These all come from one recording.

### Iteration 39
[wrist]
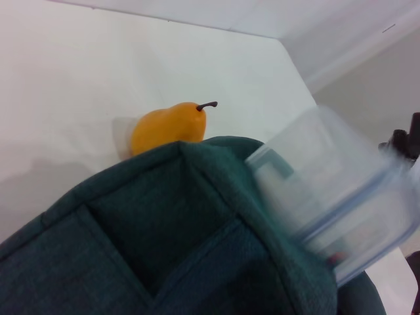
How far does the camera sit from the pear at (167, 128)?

approximately 36.1 centimetres

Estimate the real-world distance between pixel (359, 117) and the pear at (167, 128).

approximately 147.4 centimetres

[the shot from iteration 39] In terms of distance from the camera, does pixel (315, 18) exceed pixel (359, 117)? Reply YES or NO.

NO

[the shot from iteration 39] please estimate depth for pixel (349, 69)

approximately 158.2 centimetres


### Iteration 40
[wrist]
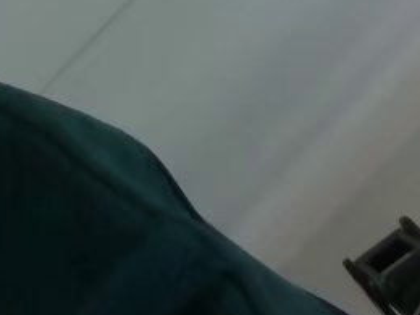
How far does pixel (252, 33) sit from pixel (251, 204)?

approximately 45.8 centimetres

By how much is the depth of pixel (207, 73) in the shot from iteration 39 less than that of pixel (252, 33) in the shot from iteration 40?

35.6 centimetres

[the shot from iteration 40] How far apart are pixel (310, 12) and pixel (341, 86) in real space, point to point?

approximately 27.8 centimetres

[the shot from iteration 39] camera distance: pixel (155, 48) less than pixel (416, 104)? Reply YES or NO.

YES

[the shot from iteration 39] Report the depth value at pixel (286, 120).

approximately 70.9 centimetres

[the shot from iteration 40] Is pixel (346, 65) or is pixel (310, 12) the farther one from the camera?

pixel (346, 65)

